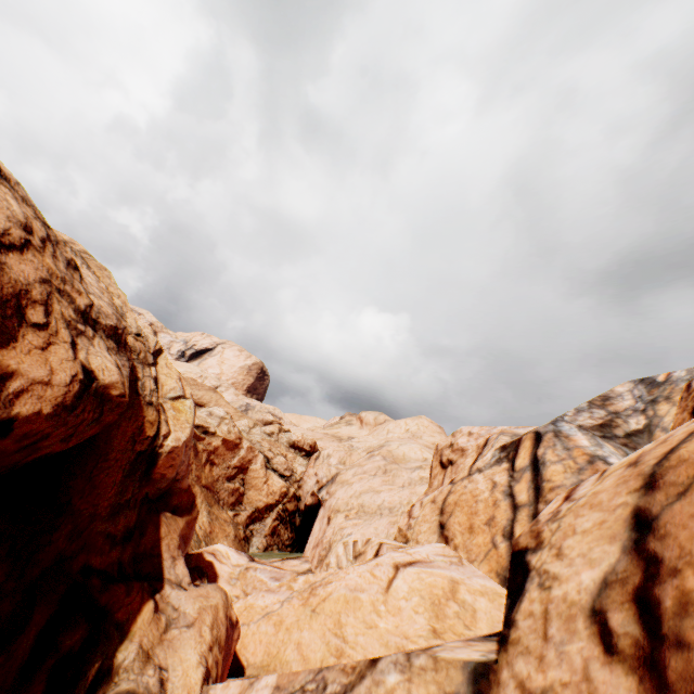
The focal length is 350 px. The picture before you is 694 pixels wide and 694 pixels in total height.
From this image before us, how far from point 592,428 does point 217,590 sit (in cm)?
1431

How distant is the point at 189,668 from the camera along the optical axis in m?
8.06

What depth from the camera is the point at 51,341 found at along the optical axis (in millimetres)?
6070

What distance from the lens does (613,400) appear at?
14.6 m

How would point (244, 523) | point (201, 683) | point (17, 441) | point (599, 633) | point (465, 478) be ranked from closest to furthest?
1. point (599, 633)
2. point (17, 441)
3. point (201, 683)
4. point (465, 478)
5. point (244, 523)

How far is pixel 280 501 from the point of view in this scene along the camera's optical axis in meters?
29.8

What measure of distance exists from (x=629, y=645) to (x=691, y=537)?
54.8 inches

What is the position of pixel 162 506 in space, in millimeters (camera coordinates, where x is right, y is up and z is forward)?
(-6136, -5308, 11516)

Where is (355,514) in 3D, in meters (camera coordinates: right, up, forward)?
(0.49, -10.03, 20.78)

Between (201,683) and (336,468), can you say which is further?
(336,468)

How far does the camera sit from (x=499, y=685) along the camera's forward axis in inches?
198

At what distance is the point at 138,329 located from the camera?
41.8 ft

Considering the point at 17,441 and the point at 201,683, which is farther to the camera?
the point at 201,683

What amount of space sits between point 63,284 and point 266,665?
40.7 ft

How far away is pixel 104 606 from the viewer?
7613 mm

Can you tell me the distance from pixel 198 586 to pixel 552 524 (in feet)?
35.3

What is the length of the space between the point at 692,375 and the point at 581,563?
12167 mm

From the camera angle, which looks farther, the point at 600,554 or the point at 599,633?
the point at 600,554

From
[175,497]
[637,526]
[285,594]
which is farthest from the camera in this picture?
[285,594]

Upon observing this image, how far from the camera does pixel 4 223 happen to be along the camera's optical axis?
244 inches

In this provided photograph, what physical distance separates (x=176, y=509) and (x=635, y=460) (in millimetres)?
13118

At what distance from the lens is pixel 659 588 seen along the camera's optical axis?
3.96 m

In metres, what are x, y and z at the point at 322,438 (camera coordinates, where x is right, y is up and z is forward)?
(-3.17, -11.89, 45.03)
